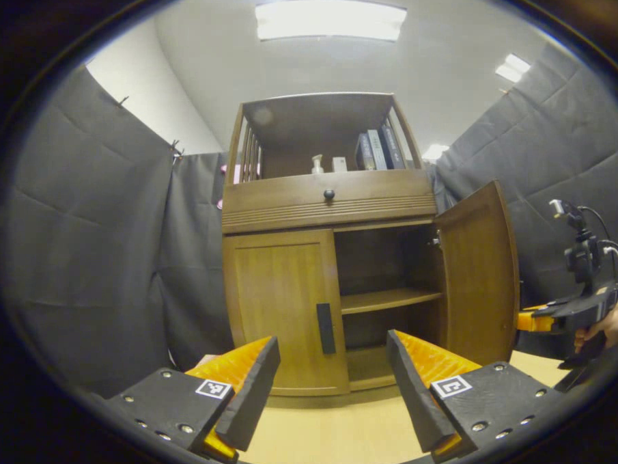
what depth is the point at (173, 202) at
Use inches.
46.3 in

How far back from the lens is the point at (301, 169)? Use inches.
41.0 in

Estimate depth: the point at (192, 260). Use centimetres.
109.5 cm

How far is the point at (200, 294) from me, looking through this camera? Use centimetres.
104.5 cm

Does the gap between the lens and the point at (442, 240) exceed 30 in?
no

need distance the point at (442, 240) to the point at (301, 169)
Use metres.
0.768 m

